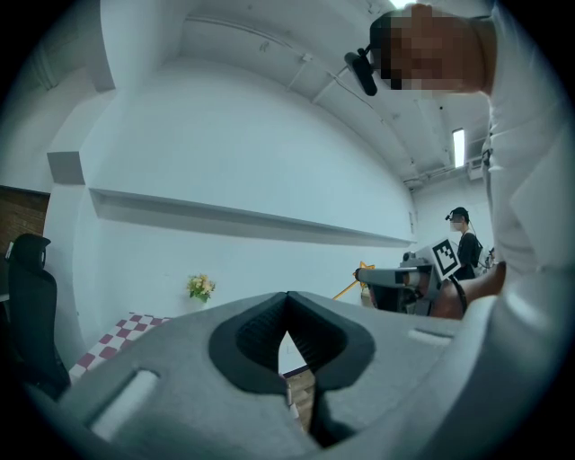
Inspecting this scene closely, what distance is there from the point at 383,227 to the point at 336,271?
1.051 metres

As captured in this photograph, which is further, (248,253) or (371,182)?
(371,182)

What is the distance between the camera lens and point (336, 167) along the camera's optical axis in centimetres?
132.8

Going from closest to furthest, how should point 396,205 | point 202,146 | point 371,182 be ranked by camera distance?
point 202,146
point 371,182
point 396,205

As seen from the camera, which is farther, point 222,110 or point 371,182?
point 371,182

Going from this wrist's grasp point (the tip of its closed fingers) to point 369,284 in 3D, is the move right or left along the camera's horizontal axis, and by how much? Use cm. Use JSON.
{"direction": "right", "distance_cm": 13.7}

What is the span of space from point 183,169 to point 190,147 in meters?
0.162

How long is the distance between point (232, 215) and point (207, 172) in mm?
322

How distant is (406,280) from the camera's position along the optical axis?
174 millimetres

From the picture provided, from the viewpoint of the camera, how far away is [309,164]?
3.708ft

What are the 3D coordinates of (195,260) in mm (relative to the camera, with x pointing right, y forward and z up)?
(-588, 749, -206)

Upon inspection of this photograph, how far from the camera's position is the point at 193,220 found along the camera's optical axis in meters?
0.773

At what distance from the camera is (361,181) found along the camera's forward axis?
157.2 cm

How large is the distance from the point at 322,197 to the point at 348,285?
40.26 inches

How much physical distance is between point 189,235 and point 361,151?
7.746 ft

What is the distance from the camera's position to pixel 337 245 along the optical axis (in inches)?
54.24

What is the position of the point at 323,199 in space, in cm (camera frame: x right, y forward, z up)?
(31.1, 115.1, 26.0)

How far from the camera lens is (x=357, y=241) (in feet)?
5.148

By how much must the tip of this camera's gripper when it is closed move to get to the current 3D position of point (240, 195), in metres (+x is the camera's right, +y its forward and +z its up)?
(-0.302, 0.684, 0.258)

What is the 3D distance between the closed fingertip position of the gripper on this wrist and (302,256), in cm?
105.6

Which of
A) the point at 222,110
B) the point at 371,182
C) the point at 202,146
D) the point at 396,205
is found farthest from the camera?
the point at 396,205

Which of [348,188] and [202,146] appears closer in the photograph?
[202,146]

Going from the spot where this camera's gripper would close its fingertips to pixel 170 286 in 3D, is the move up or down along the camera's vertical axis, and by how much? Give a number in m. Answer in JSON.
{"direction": "down", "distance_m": 0.304}

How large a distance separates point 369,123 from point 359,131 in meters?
0.218

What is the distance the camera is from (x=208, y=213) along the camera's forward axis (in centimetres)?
82.7

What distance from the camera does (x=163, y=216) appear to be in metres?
0.680

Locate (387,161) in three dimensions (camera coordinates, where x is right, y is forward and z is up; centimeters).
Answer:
(210.5, 232.4, 143.1)
